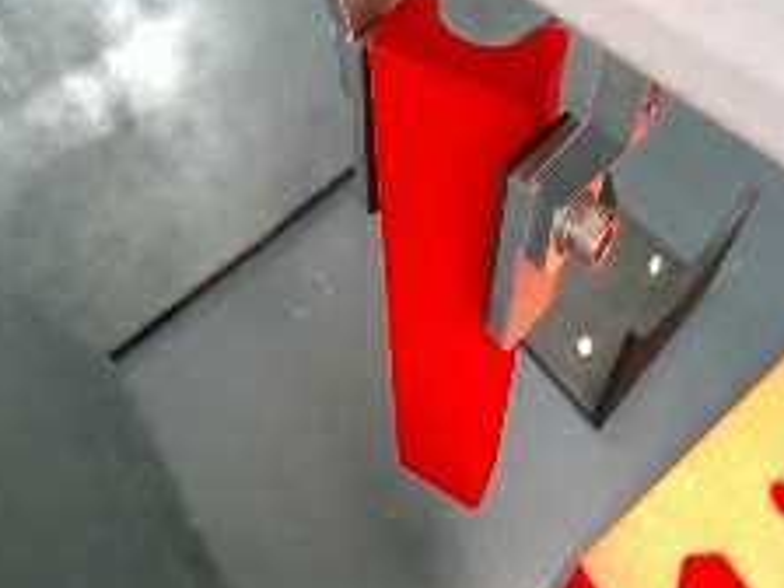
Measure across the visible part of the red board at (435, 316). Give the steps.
Actual size ≈ 14.1 cm
Edges: (416, 471), (469, 43)
Size in pixels = √((469 - 416)² + (471 - 43)²) = 431 px
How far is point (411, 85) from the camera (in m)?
0.128
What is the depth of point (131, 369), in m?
0.346
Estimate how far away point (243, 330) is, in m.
0.359
